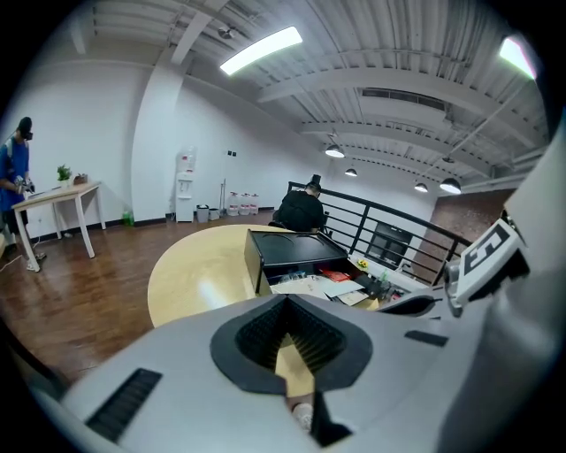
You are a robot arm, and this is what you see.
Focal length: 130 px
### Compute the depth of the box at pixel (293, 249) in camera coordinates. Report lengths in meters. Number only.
0.316

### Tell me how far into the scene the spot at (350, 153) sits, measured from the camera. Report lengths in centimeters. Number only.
433.5

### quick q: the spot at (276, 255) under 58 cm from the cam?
Yes.

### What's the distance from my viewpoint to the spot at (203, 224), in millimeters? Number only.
2154

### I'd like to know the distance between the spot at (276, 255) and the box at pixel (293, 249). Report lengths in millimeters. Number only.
57

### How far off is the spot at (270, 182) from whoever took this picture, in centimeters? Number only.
362.2

